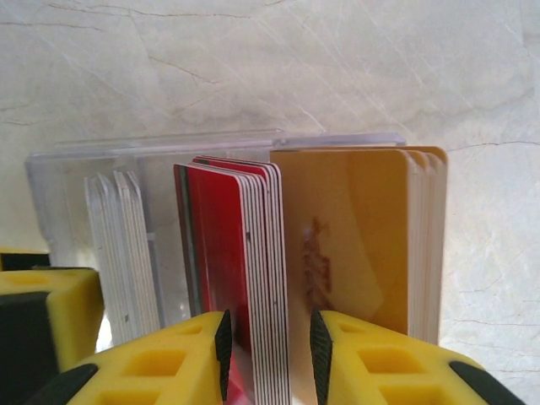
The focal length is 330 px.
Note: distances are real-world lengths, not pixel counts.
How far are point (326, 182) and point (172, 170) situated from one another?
0.249 feet

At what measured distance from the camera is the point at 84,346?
92 millimetres

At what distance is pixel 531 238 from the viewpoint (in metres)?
0.159

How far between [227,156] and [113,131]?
0.155 feet

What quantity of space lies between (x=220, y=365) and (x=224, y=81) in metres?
0.104

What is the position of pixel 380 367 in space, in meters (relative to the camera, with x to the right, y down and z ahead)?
(0.025, 0.035, 0.071)

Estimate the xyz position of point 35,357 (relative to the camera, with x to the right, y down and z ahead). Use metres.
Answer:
(-0.053, 0.035, 0.076)

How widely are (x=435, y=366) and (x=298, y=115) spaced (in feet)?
0.341

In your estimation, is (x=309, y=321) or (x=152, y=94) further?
(x=152, y=94)

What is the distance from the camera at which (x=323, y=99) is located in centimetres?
13.8

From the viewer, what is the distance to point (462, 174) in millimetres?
149

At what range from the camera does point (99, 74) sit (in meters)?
0.129

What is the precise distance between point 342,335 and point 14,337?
0.072m

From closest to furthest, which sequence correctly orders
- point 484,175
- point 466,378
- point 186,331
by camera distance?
1. point 466,378
2. point 186,331
3. point 484,175

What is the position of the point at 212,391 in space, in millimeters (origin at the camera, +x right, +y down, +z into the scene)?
(-11, 40, 69)

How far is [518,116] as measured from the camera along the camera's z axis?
14.5cm

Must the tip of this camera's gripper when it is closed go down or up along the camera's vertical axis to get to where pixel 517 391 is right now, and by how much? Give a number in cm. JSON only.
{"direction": "down", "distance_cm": 6.6}

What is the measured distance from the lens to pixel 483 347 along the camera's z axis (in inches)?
6.69

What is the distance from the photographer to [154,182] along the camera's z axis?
0.138 meters

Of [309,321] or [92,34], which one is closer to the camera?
[309,321]

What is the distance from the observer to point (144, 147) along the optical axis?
136mm

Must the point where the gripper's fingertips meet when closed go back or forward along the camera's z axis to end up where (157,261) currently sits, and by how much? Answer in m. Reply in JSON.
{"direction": "forward", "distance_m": 0.050}

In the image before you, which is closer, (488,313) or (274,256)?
(274,256)

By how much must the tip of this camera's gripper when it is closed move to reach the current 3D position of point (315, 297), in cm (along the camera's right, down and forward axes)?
(1.3, -0.8, 0.2)

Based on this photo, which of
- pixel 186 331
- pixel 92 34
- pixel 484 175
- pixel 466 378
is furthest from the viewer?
pixel 484 175

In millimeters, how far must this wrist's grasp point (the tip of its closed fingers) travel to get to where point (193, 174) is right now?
51
